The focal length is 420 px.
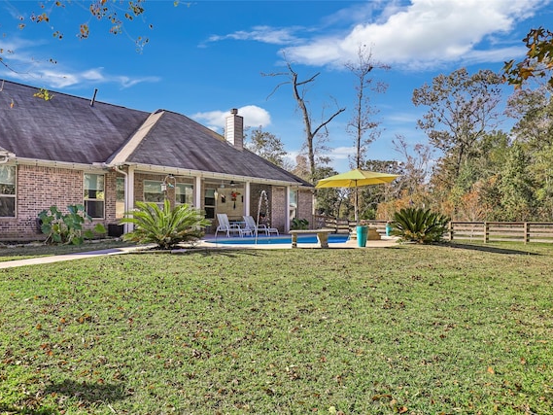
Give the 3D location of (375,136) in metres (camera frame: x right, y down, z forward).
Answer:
(7.40, -5.30, 31.75)

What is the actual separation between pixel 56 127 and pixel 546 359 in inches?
670

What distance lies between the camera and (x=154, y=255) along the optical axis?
31.9ft

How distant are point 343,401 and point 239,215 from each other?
58.2 feet

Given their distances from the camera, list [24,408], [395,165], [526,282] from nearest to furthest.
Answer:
[24,408] → [526,282] → [395,165]

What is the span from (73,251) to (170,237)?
2715mm

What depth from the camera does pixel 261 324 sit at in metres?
5.45

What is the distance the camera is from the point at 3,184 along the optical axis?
1346 centimetres

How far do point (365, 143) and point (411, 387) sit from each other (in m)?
29.1

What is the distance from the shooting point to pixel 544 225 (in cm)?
2017

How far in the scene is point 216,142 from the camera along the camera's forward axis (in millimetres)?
21468

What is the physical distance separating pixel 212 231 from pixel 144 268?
1178 cm

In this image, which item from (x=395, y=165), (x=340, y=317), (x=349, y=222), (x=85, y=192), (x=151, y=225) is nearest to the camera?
(x=340, y=317)

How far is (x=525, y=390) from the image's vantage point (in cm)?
387

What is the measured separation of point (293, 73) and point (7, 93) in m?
20.0

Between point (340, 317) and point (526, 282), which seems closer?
point (340, 317)

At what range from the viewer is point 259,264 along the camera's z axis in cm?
921

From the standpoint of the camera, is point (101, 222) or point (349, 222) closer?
point (101, 222)

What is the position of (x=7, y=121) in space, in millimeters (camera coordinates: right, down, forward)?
(-9695, -3114, 15000)

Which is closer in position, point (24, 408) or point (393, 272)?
point (24, 408)

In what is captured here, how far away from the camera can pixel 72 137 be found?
1616 cm

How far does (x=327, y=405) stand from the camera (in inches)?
138

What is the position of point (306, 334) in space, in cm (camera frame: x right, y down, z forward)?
(36, 154, 512)
